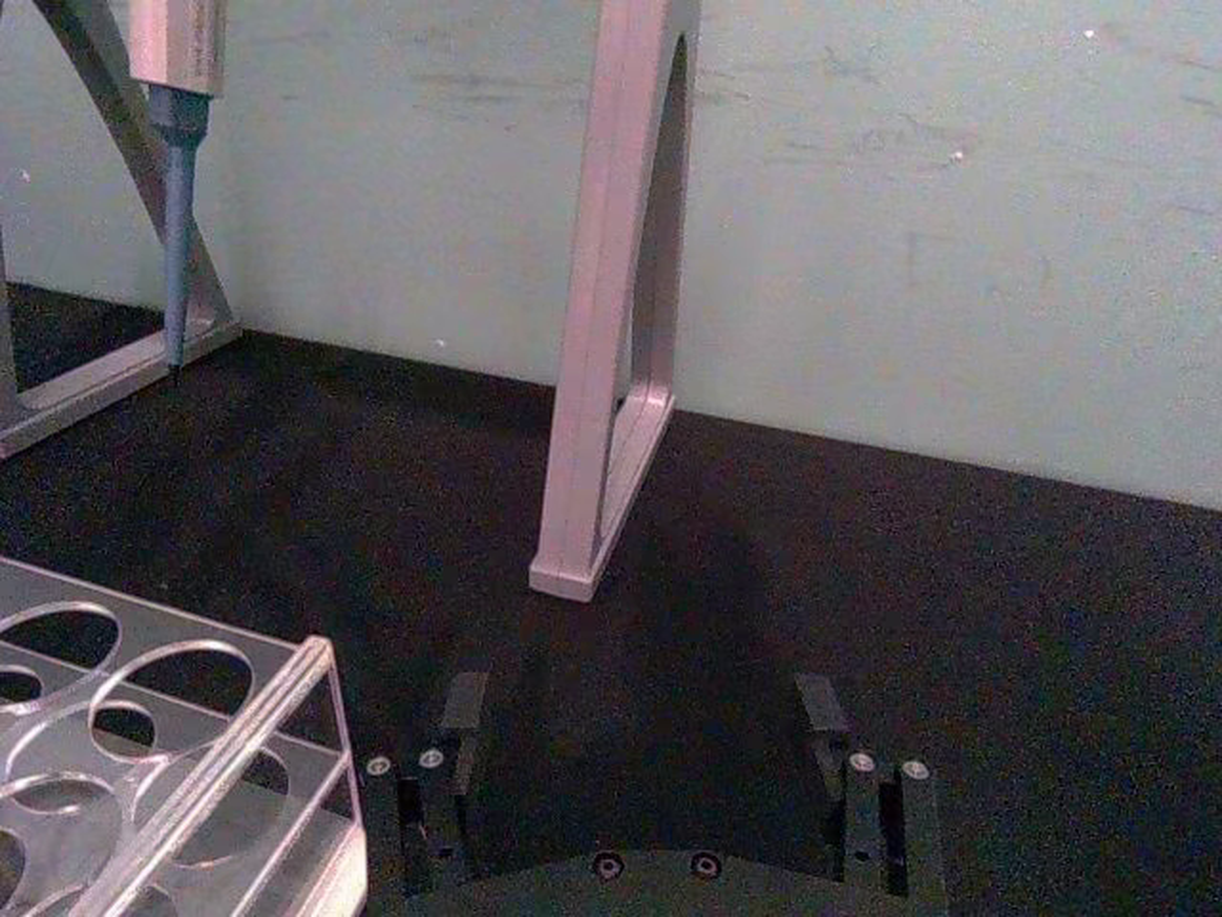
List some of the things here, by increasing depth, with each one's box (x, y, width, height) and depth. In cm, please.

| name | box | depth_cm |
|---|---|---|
| grey pipette stand | [531, 0, 170, 602] | 26.9 |
| grey pipette stand | [0, 0, 241, 458] | 34.1 |

